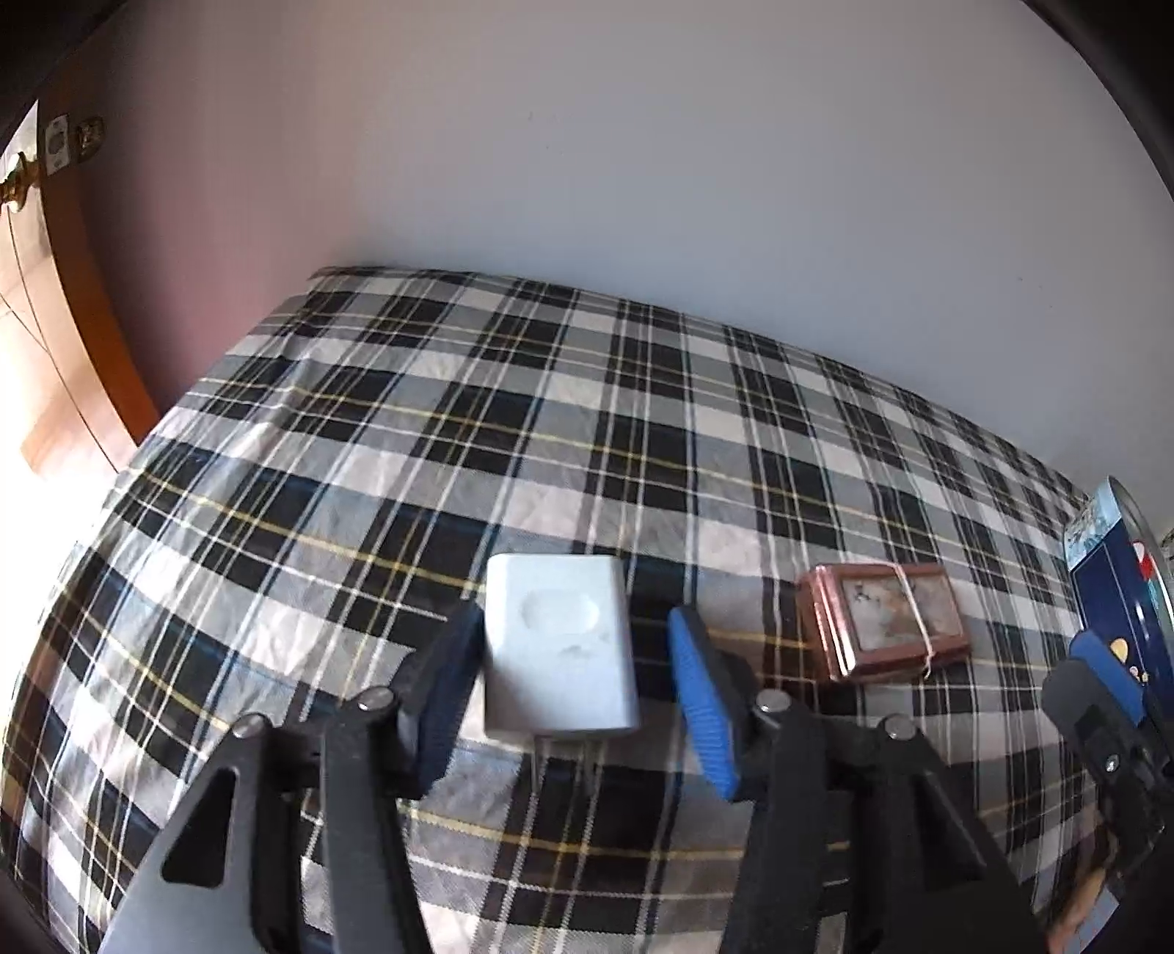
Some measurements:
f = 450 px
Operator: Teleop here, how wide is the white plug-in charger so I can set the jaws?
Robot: about 1.4 inches
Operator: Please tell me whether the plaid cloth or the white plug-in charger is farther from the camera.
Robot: the plaid cloth
